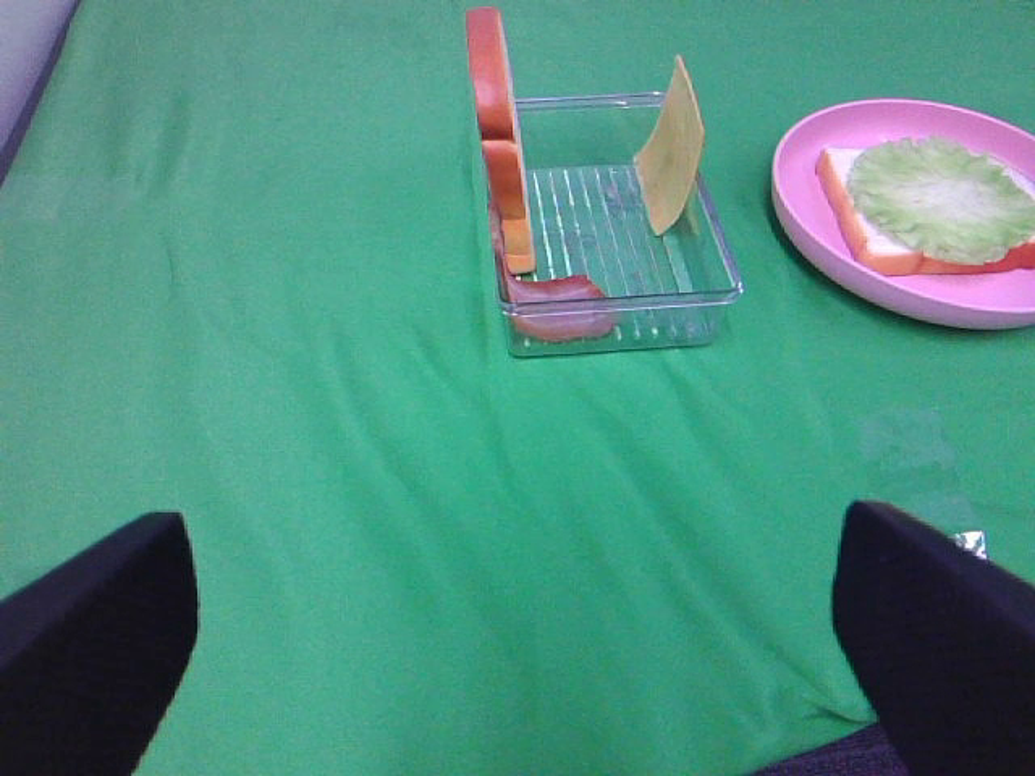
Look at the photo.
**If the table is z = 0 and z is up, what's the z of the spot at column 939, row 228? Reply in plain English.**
It's 30mm up.

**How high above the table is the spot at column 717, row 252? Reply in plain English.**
It's 42mm up.

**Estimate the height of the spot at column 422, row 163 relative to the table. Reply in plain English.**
Its height is 0mm.

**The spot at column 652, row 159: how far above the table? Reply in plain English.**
Its height is 22mm.

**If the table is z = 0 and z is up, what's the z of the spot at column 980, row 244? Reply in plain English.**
It's 28mm up.

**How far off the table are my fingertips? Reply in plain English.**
The tips are 243mm up.

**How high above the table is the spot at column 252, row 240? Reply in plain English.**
It's 0mm up.

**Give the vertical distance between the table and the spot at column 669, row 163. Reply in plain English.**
Its height is 33mm.

